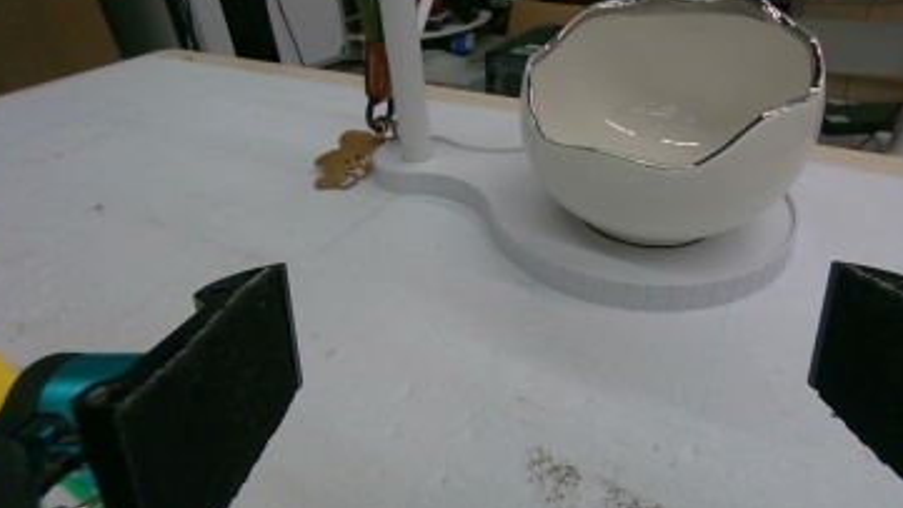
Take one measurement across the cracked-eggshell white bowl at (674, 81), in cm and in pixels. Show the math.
Actual size ≈ 12.5 cm
Opposite edges: (521, 113), (821, 113)
Size in the image = 821 − 521 = 300 px
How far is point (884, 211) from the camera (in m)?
0.311
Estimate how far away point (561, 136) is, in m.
0.284
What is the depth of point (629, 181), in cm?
22.1
